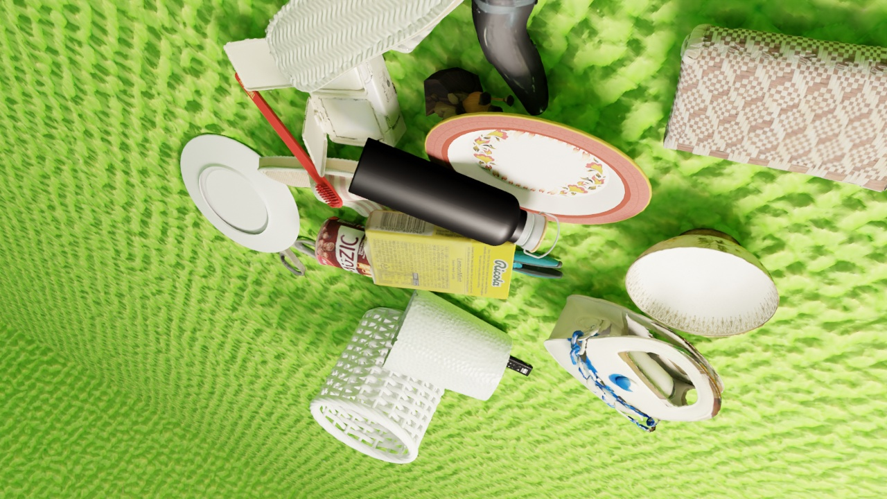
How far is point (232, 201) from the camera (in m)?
0.94
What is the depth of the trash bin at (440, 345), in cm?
95.0
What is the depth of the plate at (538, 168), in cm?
64.3
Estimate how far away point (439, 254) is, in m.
0.76
